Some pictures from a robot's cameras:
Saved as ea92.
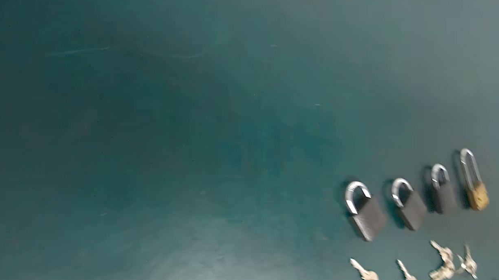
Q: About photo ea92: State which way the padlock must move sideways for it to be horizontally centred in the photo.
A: left
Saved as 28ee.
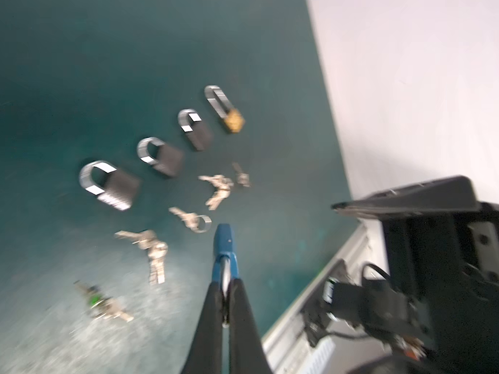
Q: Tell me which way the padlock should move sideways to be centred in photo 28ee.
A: right
